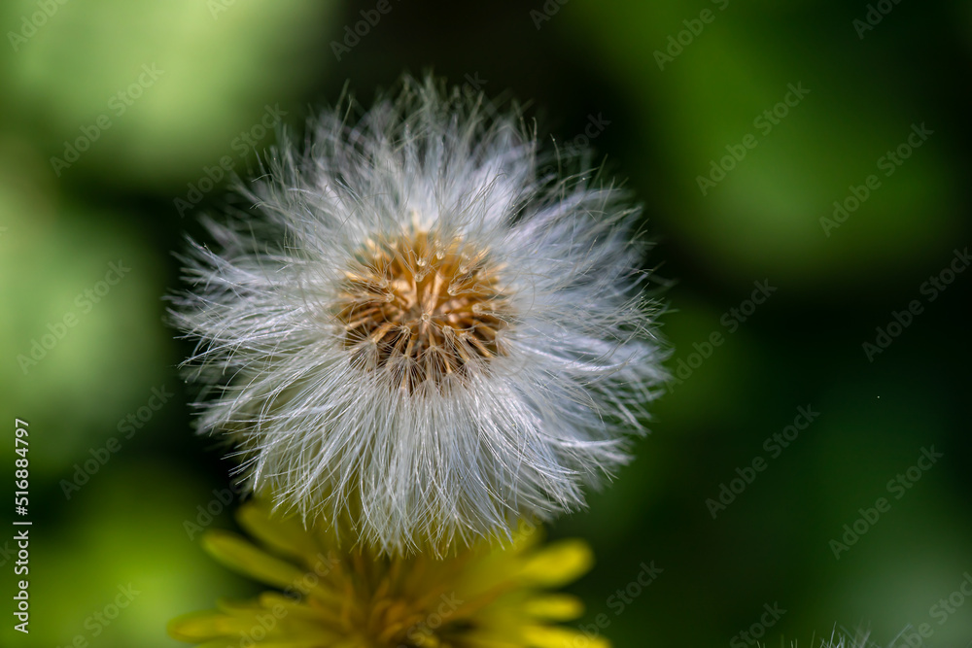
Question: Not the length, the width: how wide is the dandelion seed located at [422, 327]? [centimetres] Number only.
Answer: 2.8

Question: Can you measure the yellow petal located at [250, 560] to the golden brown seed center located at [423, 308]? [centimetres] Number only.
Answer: 2.0

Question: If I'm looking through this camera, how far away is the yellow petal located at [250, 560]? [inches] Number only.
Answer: 2.6

